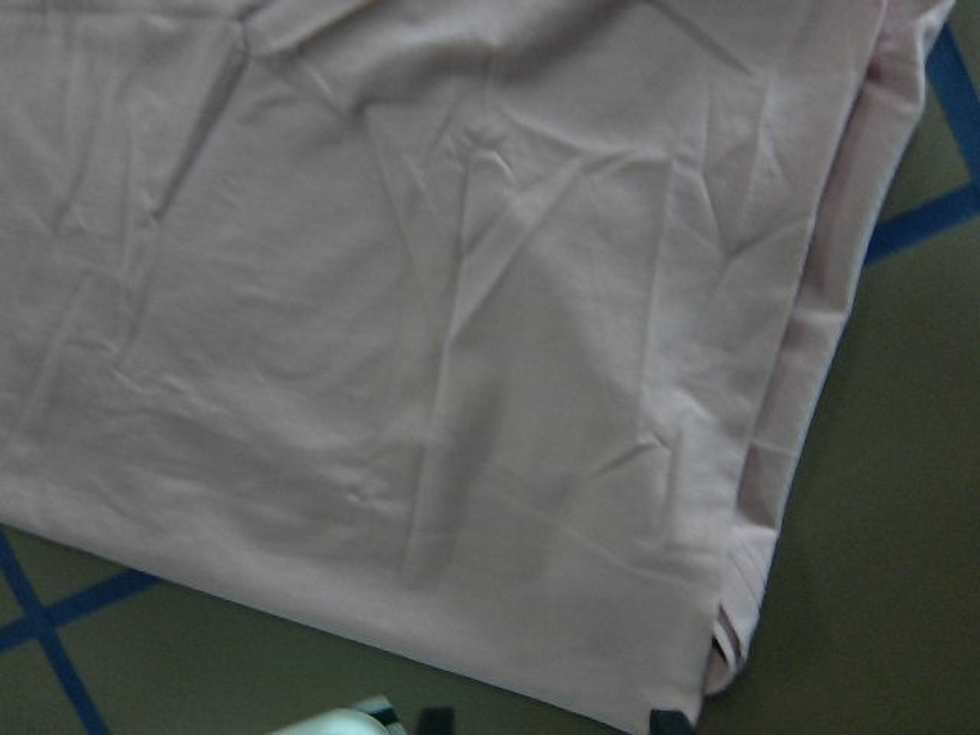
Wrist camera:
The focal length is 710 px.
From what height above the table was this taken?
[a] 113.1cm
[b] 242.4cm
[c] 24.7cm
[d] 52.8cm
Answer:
c
